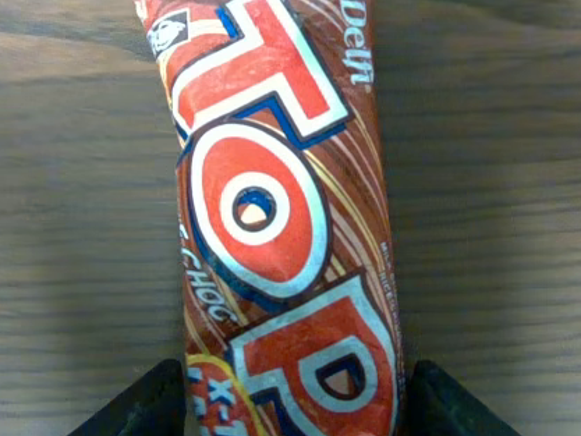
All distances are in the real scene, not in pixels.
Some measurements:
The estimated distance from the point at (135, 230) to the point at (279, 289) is 4.3 centimetres.
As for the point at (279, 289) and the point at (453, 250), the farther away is the point at (453, 250).
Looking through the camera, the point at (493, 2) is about 10.4 centimetres away.
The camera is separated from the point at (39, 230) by 10.2 centimetres.
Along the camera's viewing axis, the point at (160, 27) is 8.6 centimetres out.
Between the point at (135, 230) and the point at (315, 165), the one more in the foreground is the point at (315, 165).
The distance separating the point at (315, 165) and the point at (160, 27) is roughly 4.1 centimetres.
